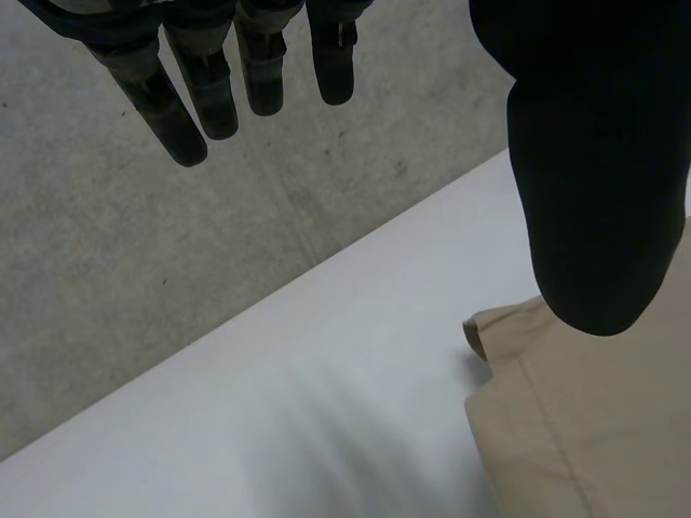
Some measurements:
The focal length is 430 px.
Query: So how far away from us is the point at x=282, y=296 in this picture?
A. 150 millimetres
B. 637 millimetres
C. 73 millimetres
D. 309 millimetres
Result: B
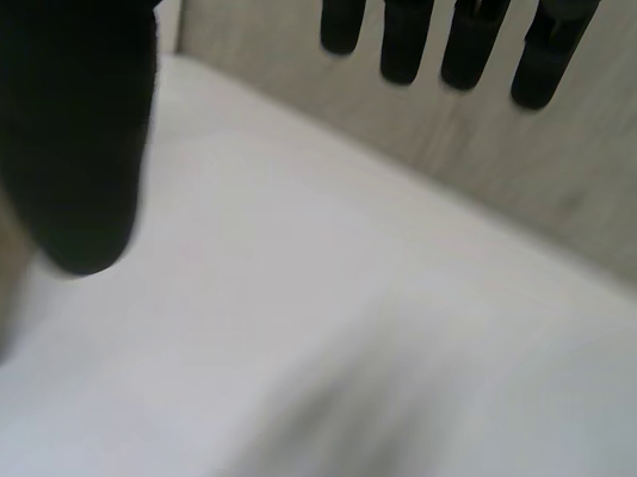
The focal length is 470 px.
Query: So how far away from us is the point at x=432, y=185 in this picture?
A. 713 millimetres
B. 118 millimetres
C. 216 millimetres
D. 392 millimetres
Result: A
